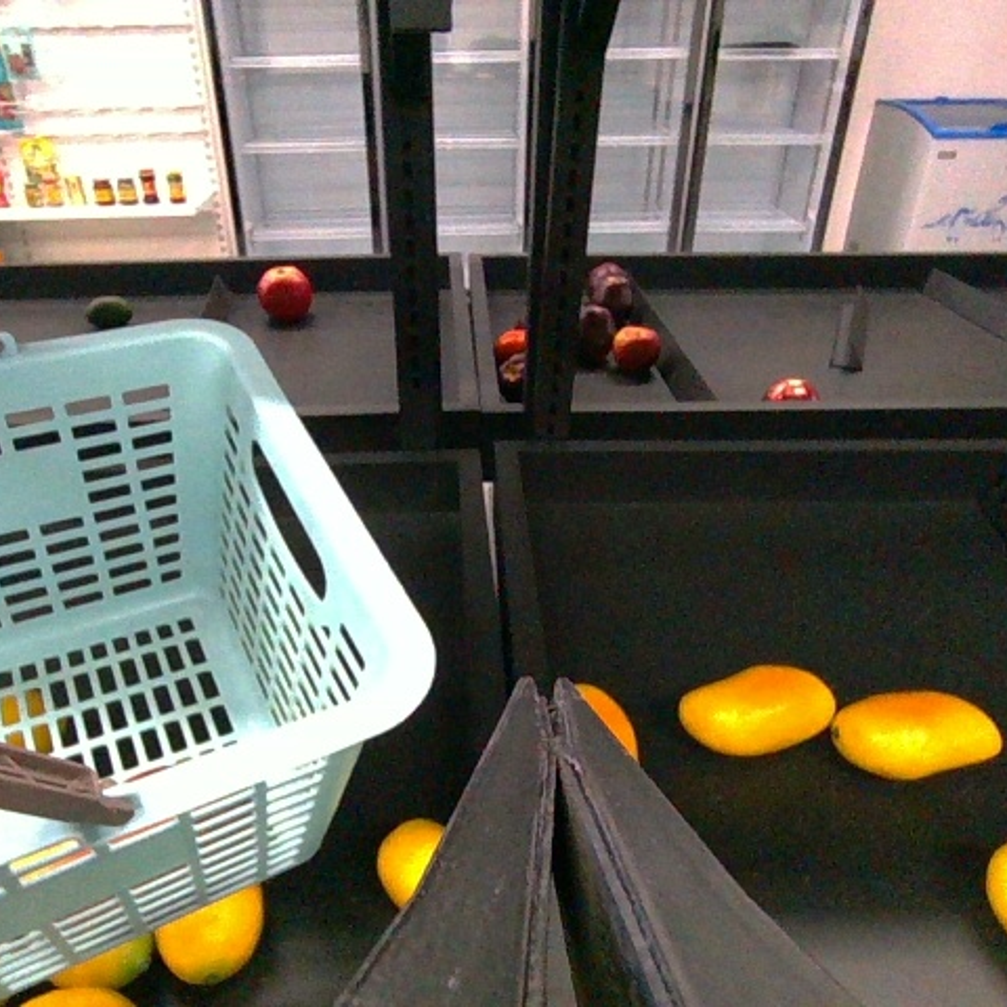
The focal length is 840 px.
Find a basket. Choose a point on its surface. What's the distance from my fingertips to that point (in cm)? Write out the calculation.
Where the fingertips would meet: pixel (522, 701), depth: about 10.0 cm
Basket: pixel (84, 546), depth: about 51.7 cm
Ahead = object depth - fingertip depth = 51.7 - 10.0 = 41.7 cm
Right of the fingertips: about -23.9 cm
Down from the fingertips: about -0.2 cm
Distance = sqrt(ahead^2 + right^2 + down^2) = sqrt(41.7^2 + (-23.9)^2 + (-0.2)^2) = 48.1 cm
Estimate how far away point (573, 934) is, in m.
0.080
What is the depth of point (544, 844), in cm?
7.0
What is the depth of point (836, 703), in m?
0.683
